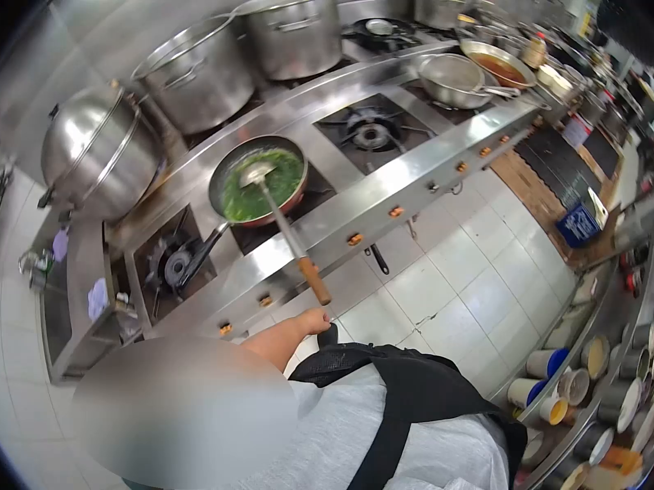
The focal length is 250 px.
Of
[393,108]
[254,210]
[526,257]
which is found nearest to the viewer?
[254,210]

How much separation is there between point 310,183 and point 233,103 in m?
0.414

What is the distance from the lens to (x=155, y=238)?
0.737 m

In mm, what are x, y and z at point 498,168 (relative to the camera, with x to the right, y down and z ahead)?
(1208, -562, 1431)

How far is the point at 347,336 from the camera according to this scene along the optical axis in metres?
1.234

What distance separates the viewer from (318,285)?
1.342ft

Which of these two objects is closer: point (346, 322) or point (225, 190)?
point (225, 190)

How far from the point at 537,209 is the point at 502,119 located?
98.3 centimetres

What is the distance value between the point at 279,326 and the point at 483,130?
0.899 meters

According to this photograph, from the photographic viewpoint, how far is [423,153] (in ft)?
2.295

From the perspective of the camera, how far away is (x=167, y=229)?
0.730 m

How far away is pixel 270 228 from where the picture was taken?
66.7 centimetres

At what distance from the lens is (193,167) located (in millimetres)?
794

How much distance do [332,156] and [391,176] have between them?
18.1 centimetres

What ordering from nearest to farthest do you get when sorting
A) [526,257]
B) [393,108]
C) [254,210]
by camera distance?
[254,210] < [393,108] < [526,257]

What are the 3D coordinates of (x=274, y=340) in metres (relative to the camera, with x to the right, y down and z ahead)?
(-0.091, 0.161, 0.400)

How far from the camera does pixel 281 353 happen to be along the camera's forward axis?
39.3 centimetres

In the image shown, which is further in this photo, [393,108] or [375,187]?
[393,108]

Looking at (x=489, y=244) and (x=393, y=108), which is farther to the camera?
(x=489, y=244)

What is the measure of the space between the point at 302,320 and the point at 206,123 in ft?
2.349

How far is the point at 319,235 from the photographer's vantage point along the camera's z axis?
0.656 metres

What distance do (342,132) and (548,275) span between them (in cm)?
156.8

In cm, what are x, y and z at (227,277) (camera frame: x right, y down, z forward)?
(-26.6, 8.5, 63.4)
